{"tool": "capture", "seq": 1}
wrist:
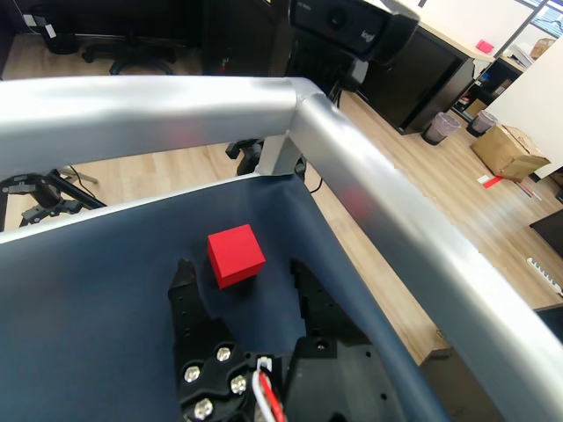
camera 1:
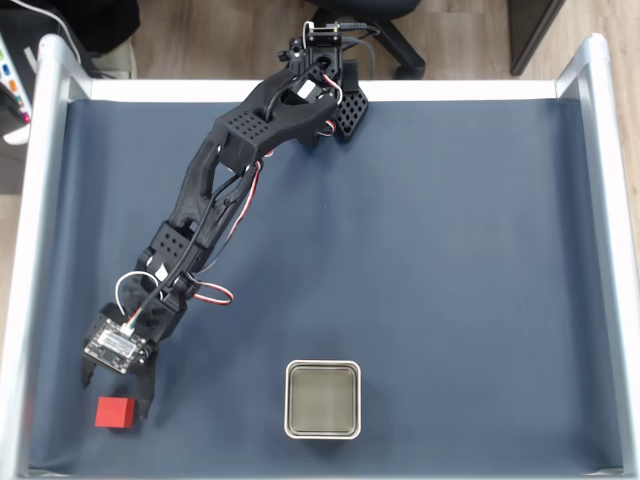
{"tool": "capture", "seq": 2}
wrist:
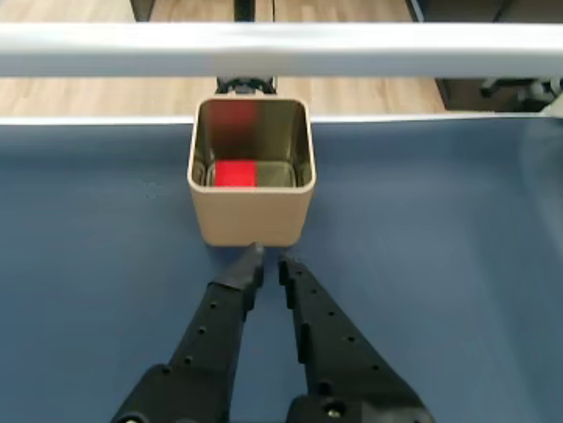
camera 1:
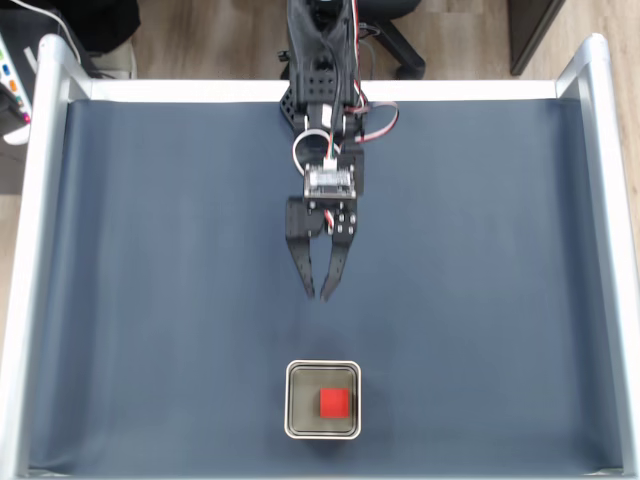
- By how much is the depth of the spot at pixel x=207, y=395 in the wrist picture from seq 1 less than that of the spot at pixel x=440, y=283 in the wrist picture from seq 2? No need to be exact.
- 0.20 m.
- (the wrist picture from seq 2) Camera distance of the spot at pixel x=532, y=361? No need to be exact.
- 0.26 m.
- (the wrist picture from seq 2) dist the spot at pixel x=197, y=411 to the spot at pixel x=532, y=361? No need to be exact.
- 0.25 m.
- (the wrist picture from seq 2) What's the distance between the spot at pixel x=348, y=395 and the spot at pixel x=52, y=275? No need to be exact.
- 0.23 m.
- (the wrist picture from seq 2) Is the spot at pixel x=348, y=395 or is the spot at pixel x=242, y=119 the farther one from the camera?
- The spot at pixel x=242, y=119.
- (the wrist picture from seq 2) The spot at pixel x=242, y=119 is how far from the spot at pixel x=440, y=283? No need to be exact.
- 0.17 m.
